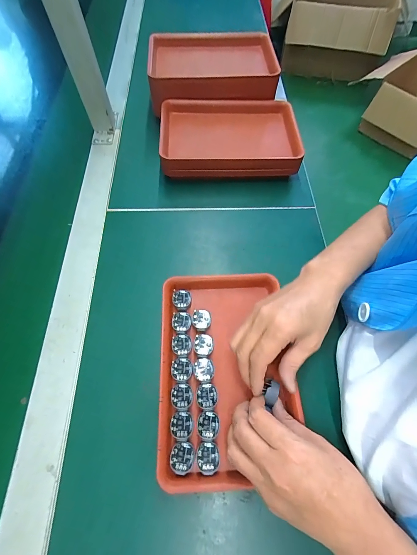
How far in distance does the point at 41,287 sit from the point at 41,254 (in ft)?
0.259

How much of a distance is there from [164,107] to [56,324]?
1.324 ft

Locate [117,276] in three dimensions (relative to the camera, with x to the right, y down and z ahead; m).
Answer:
(-0.133, -0.002, 0.401)

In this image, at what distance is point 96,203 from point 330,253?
14.56 inches

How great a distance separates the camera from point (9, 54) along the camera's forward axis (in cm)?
98.5

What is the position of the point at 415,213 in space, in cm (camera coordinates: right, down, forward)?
(19.6, -6.0, 25.9)

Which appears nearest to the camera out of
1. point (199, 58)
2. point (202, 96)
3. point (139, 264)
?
point (139, 264)

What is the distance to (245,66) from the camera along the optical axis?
59.0cm

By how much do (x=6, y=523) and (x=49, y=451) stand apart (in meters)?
0.063

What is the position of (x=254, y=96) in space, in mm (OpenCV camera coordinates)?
(85, -334, 507)

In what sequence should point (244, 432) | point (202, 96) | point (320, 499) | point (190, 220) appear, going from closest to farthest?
point (320, 499), point (244, 432), point (190, 220), point (202, 96)

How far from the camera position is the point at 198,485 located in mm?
274

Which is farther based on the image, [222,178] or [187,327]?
[222,178]

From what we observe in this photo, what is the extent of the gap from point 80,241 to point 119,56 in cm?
55.9

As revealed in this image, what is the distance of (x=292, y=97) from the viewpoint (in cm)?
164.5

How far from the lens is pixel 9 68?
3.315 ft

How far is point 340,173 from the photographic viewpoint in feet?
4.941

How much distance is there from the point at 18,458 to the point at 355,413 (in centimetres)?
35.5

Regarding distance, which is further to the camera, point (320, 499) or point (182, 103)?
point (182, 103)

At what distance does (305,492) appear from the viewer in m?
0.225

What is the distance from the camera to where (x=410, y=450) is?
0.222 m

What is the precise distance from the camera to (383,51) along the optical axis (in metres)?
1.655

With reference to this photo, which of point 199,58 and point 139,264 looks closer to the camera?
point 139,264
